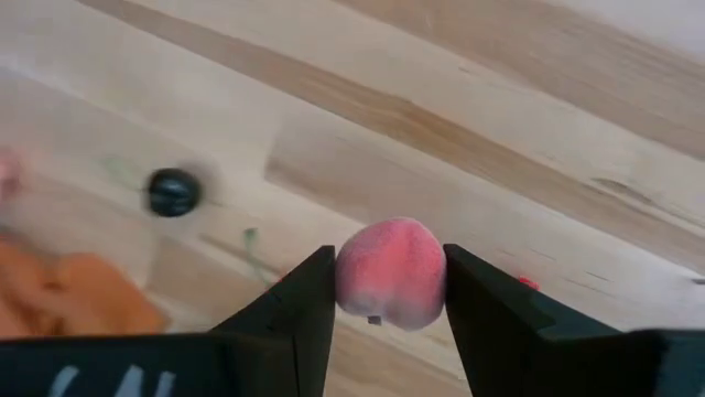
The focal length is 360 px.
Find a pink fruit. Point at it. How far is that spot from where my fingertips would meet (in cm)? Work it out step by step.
Where the fingertips would meet: pixel (394, 260), depth ≈ 10.9 cm
Pink fruit: pixel (390, 264), depth ≈ 9.3 cm
Forward = object depth - fingertip depth = 9.3 - 10.9 = -1.6 cm
Right of the fingertips ≈ -0.2 cm
Down from the fingertips ≈ -0.2 cm
Total distance = sqrt(forward^2 + right^2 + down^2) = sqrt((-1.6)^2 + (-0.2)^2 + (-0.2)^2) = 1.6 cm
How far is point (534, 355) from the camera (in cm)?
5.8
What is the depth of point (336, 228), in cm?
18.2
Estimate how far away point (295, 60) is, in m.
0.16
